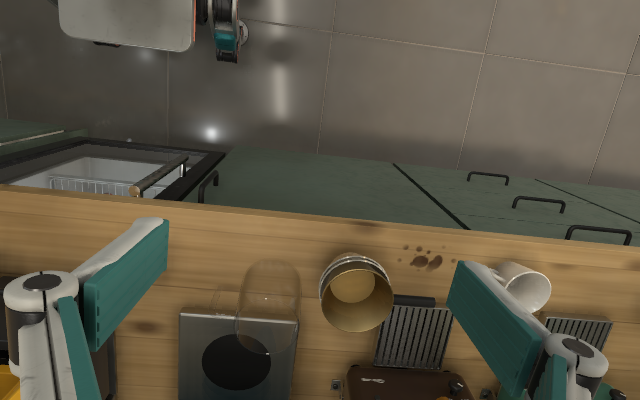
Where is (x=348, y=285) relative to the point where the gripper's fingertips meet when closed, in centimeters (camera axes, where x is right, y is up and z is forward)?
(5.2, -11.7, 47.8)

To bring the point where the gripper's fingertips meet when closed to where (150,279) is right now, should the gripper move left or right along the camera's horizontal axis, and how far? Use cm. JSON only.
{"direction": "left", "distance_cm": 6.6}

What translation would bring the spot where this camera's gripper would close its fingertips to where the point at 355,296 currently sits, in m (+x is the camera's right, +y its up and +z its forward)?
(0.065, -0.138, 0.485)

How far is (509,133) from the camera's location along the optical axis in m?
1.568

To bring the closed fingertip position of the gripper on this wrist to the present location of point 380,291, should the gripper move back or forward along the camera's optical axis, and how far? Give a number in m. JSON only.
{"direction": "forward", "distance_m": 0.461}

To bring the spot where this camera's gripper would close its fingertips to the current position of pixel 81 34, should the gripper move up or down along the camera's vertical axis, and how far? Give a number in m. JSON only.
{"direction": "up", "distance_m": 0.417}

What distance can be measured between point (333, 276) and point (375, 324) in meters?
0.109

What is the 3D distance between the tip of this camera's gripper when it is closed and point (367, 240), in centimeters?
51.2

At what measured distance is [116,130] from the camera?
4.854 feet

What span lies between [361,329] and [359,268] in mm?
111

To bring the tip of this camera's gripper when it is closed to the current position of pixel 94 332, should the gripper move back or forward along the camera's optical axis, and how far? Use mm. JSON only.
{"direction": "back", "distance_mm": 56}

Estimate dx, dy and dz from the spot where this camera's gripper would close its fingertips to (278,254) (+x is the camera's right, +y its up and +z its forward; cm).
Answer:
(-7.2, -6.7, 50.2)

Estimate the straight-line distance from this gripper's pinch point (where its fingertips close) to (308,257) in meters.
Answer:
0.512

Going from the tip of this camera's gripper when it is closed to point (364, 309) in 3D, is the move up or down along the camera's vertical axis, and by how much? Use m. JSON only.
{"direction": "down", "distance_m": 0.157}

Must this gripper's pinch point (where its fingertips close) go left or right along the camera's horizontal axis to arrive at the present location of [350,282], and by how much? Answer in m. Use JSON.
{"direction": "right", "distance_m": 0.055}

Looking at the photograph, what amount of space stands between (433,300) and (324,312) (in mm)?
179

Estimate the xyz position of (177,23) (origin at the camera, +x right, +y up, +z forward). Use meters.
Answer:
(-0.334, 0.414, 0.877)

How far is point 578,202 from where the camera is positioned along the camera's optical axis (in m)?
1.203

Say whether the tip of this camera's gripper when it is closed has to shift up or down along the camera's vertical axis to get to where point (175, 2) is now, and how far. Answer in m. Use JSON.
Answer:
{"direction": "up", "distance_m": 0.487}

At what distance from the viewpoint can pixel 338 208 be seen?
83.2cm
